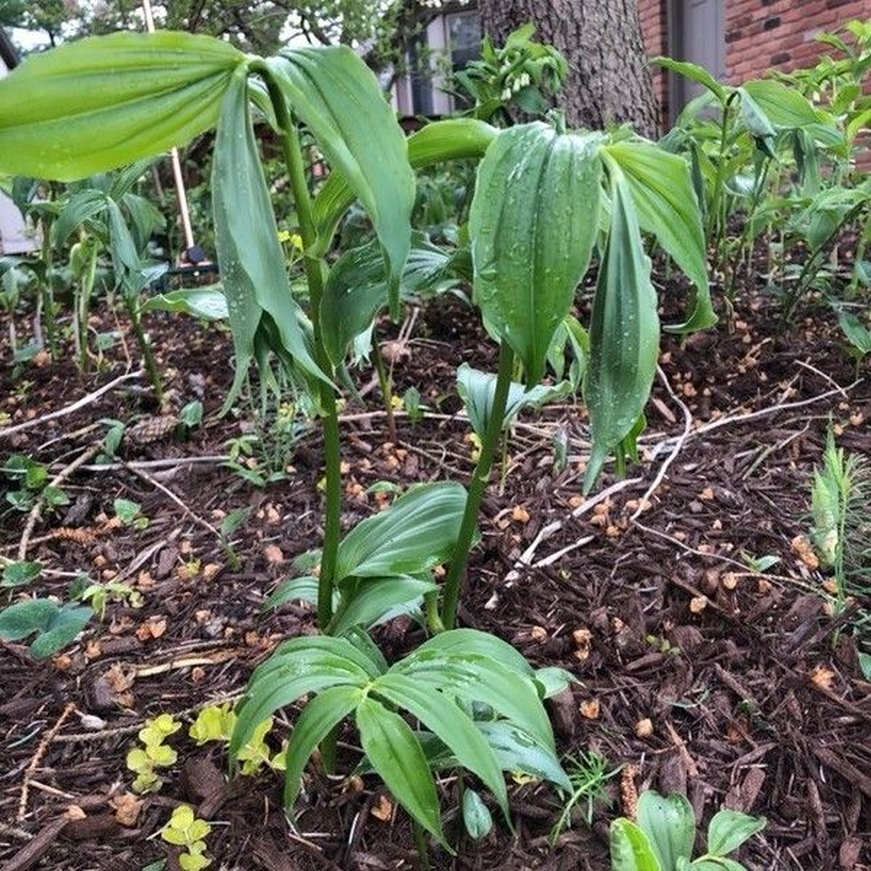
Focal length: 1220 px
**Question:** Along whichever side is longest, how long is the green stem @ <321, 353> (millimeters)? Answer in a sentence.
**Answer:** The longest measurement of the green stem @ <321, 353> is around 355 millimeters.

